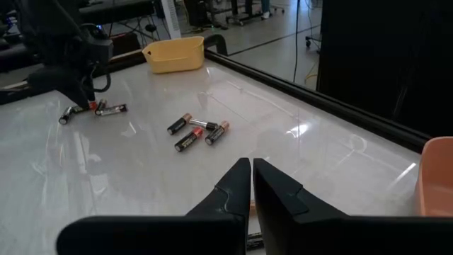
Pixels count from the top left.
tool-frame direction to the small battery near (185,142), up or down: down
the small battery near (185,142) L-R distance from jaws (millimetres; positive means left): +74
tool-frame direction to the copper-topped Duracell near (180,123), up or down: down
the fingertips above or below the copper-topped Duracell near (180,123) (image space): below
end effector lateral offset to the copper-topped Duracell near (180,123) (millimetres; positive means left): +91
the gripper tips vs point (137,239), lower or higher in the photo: higher
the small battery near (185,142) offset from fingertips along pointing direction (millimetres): 210
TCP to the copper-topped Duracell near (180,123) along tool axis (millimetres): 265
